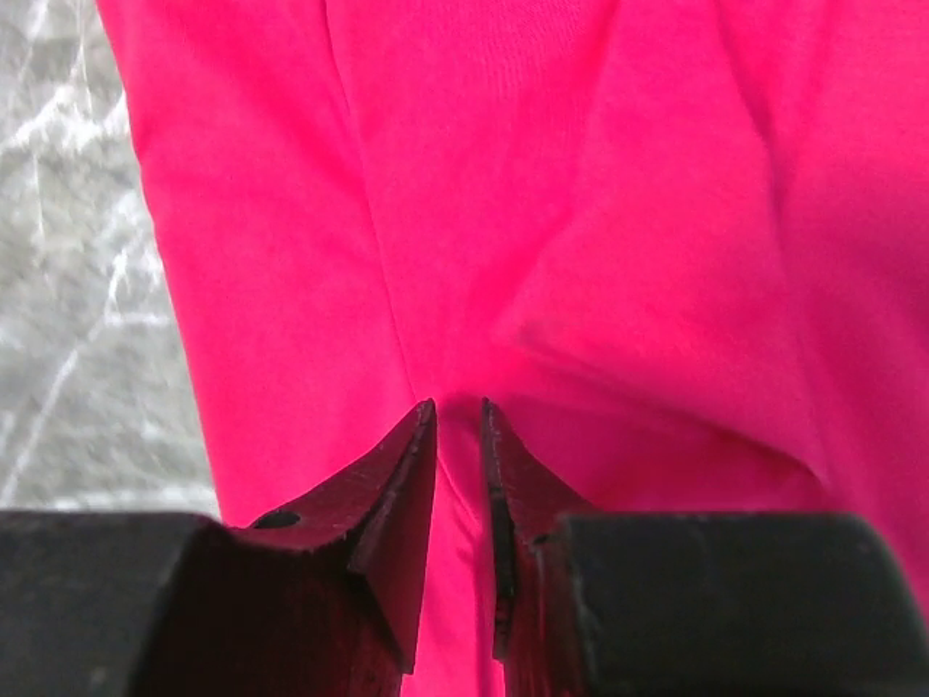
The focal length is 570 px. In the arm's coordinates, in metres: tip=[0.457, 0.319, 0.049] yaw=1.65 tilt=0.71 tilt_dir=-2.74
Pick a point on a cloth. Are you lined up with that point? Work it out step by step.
Cloth: pixel (479, 189)
Spot straight below the gripper: (469, 402)
Offset right in the image: about 0.002 m
Offset up in the image: about 0.058 m
Image right, in the arm's axes = (cos(yaw), sin(yaw)) = (cos(1.65), sin(1.65)) = (-0.079, 0.997)
Image up, in the arm's axes = (-sin(yaw), cos(yaw)) = (-0.997, -0.079)
Move = offset right * image right + offset up * image up = 0.002 * (-0.079, 0.997) + 0.058 * (-0.997, -0.079) = (-0.058, -0.003) m
Goal = tip + move = (0.457, 0.319) + (-0.058, -0.003) = (0.399, 0.316) m
Length of the move = sqrt((-0.058)^2 + (-0.003)^2) = 0.058 m
Lined up (within 0.02 m)? 0.058 >= 0.02, so no
